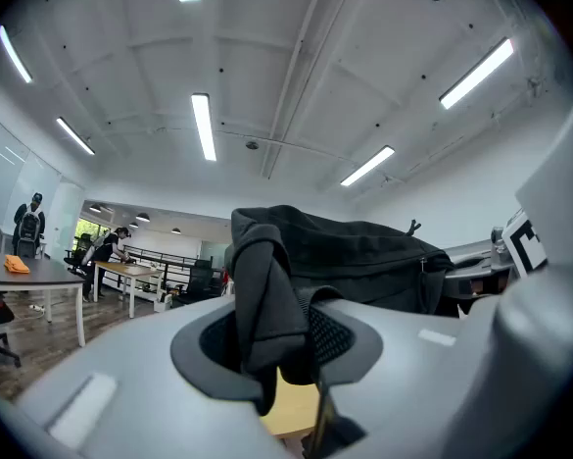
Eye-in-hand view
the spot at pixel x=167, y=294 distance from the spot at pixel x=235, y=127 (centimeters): 369.7
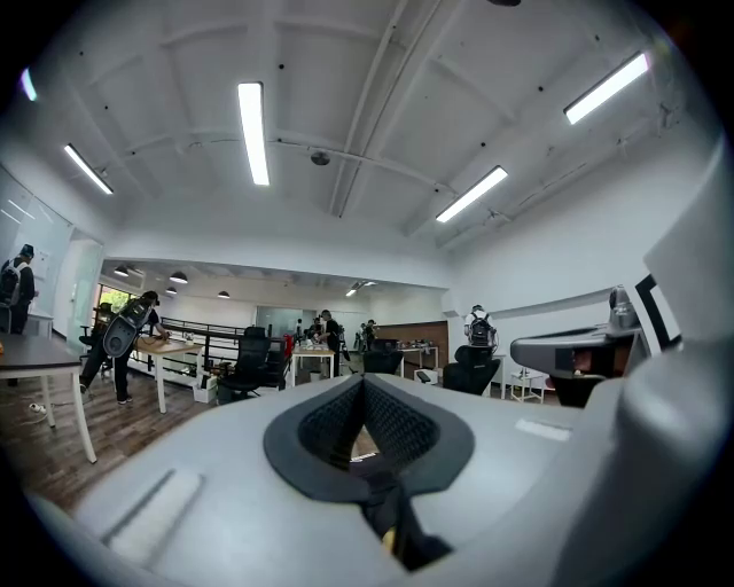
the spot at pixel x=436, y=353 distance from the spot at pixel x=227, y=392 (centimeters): 481.3
